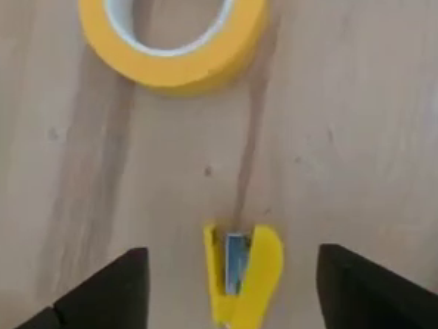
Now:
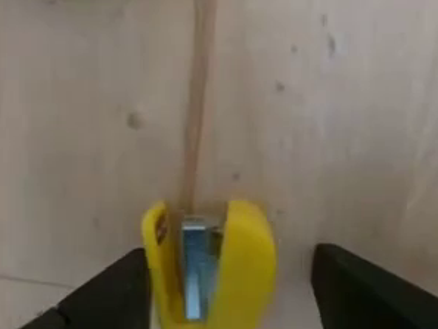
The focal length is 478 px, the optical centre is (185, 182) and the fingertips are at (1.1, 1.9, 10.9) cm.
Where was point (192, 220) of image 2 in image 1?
[236, 232]
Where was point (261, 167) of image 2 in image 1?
[283, 207]
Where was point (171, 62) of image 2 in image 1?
[234, 139]
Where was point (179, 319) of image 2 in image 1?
[221, 292]
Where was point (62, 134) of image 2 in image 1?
[163, 176]
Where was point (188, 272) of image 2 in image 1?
[229, 262]
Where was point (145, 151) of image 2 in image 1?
[213, 190]
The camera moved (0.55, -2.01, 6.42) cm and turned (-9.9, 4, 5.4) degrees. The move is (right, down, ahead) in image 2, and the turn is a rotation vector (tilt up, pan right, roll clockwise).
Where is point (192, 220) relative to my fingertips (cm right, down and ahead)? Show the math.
Match in image 1: (236, 232)
Lens distortion: small
Corrected for the turn = (236, 232) rotated by (9.9, -4, -5.4) degrees = (203, 146)
Disparity in y = 146 - 220 = -74 px
Pixels from centre = 146 - 182 = -36 px
Depth = (focal length * move down - pixels from centre * move ahead) / disparity = (478 * (-2.01) - (-36) * 6.42) / (-74) = (-960.78 - (-231.12)) / (-74) = -729.66 / (-74) = 9.9 cm
Right of the camera = (x - centre x) * depth / focal length = (192 - 185) * 9.9 / 478 = 0.1 cm
Down from the camera = (y - centre y) * depth / focal length = (220 - 182) * 9.9 / 478 = 0.8 cm
Offset = (right, down, depth) - fingertips = (0.1, 0.8, 9.9) - (1.1, 1.9, 10.9) = (-1.0, -1.1, -1.0) cm
Would the fingertips close on that exact spot? maybe
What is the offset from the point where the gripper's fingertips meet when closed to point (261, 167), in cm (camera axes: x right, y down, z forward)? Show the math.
Match in image 1: (283, 207)
Lens distortion: small
Corrected for the turn = (283, 207) rotated by (9.9, -4, -5.4) degrees = (247, 117)
Disparity in y = 117 - 167 = -50 px
Pixels from centre = 117 - 182 = -65 px
Depth = (focal length * move down - pixels from centre * move ahead) / disparity = (478 * (-2.01) - (-65) * 6.42) / (-50) = (-960.78 - (-417.3)) / (-50) = -543.48 / (-50) = 10.9 cm
Right of the camera = (x - centre x) * depth / focal length = (261 - 185) * 10.9 / 478 = 1.7 cm
Down from the camera = (y - centre y) * depth / focal length = (167 - 182) * 10.9 / 478 = -0.3 cm
Offset = (right, down, depth) - fingertips = (1.7, -0.3, 10.9) - (1.1, 1.9, 10.9) = (0.6, -2.2, 0.0) cm
Would the fingertips close on that exact spot? no
